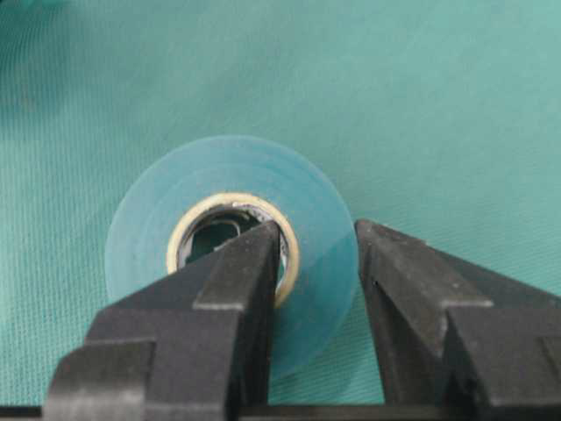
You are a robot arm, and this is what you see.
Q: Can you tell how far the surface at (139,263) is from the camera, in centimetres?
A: 14.3 centimetres
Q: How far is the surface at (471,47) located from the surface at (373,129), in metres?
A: 0.050 metres
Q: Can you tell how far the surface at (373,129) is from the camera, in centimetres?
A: 19.4 centimetres
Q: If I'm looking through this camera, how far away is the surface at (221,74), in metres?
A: 0.187 metres
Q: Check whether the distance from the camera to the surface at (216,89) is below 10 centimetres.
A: no
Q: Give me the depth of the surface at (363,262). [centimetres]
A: 14.4 centimetres
